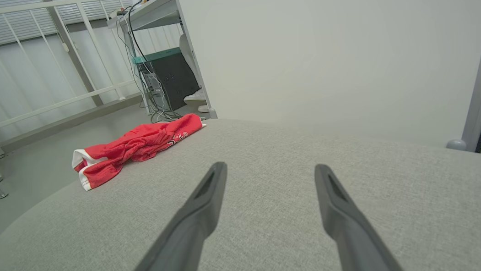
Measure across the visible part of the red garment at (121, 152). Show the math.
Real size ≈ 25.8 cm
Edges: (77, 171), (201, 121)
Size in the image = √((201 - 77)² + (171 - 121)²) = 134 px
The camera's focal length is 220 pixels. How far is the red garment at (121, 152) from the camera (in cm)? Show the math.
Depth = focal length · real size / size in the image = 220 · 25.8 / 134 = 42.4 cm
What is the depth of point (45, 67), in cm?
219.7
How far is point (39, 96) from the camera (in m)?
2.222
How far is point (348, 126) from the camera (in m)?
0.679
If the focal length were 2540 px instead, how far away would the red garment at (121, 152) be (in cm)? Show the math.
Depth = focal length · real size / size in the image = 2540 · 25.8 / 134 = 489.0 cm
